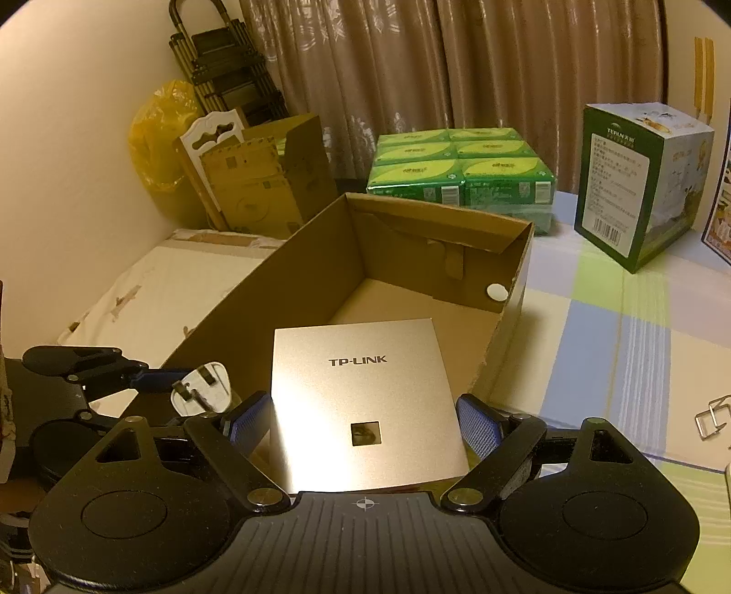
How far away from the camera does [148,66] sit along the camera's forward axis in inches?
39.02

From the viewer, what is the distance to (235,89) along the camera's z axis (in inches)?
53.78

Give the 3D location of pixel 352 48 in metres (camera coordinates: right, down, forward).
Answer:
(-0.053, -1.194, 1.185)

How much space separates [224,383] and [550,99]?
55.22 inches

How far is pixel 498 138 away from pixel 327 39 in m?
1.250

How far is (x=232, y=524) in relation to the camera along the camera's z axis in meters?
0.049

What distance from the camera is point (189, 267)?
117.0 cm

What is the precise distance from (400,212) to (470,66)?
1.131 m

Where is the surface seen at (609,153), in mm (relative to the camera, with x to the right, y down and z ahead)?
(311, -206, 314)

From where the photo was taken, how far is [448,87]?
1142mm

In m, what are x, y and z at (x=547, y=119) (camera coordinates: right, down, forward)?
(0.721, -0.773, 1.045)

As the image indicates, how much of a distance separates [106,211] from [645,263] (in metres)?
1.728

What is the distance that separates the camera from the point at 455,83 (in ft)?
3.509

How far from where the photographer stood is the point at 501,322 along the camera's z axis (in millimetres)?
210

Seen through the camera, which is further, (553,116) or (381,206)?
(553,116)

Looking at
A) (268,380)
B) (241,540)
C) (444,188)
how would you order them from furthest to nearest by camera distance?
(444,188)
(268,380)
(241,540)

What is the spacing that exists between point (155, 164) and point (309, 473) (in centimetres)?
146.8

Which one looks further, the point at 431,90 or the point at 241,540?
the point at 431,90

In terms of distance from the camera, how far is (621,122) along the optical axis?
0.272 m

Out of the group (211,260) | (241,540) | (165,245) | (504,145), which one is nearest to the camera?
(241,540)

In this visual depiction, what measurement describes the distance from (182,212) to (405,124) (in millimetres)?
1120

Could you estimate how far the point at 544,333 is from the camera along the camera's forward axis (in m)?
0.344
